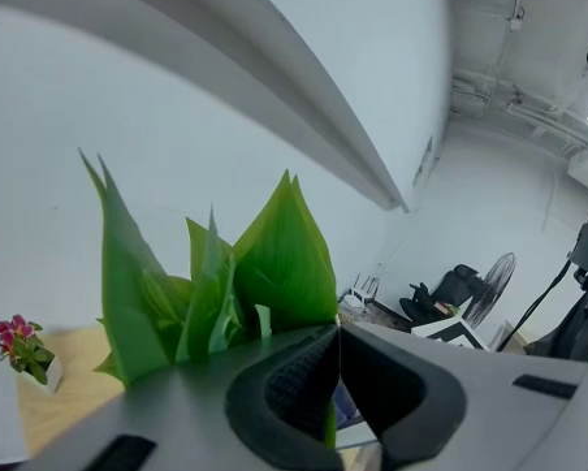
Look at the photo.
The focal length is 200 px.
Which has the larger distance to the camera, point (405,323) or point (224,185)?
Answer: Point (405,323).
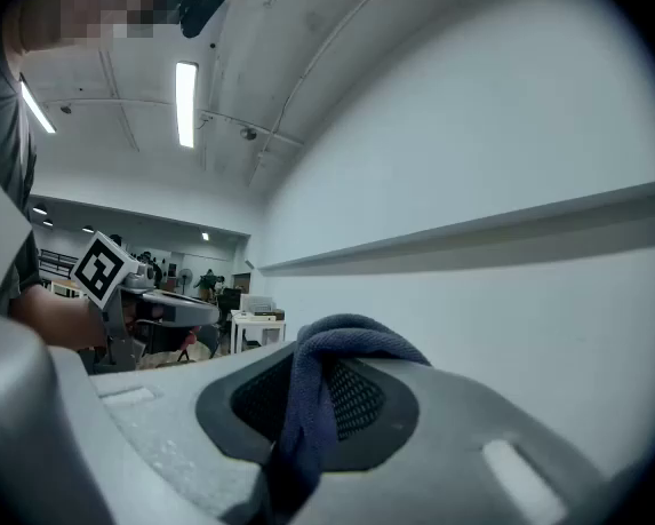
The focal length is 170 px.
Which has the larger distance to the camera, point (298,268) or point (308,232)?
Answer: Point (298,268).
